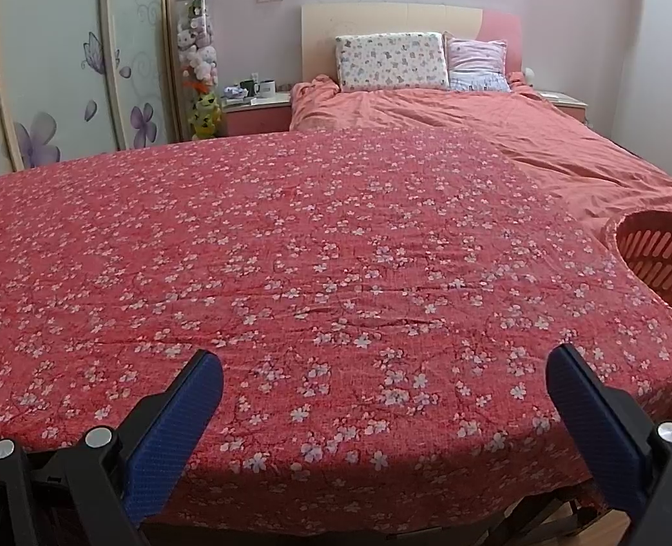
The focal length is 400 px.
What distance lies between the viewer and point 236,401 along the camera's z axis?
0.226 m

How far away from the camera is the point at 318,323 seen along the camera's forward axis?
0.914ft

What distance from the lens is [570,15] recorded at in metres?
2.119

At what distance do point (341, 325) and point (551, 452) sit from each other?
16.6 cm

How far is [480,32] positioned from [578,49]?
91.9cm

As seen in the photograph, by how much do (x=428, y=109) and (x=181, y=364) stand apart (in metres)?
1.868

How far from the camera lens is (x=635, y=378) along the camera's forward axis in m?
0.207

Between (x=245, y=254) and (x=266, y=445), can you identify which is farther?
(x=245, y=254)

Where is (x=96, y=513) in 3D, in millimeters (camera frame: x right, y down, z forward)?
(-44, 43, 52)

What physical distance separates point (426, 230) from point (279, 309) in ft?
0.544

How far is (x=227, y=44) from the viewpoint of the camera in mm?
2195

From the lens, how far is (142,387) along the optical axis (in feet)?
0.764

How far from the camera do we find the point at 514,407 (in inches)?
8.20

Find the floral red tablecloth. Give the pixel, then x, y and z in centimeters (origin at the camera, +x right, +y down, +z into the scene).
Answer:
[272,271], at (-5.3, -0.1, 33.0)

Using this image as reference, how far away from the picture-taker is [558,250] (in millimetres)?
335

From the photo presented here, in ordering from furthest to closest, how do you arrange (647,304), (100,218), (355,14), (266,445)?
1. (355,14)
2. (100,218)
3. (647,304)
4. (266,445)

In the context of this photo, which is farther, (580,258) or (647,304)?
(580,258)

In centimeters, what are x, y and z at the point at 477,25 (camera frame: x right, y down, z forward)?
(89.7, -162.4, 212.8)
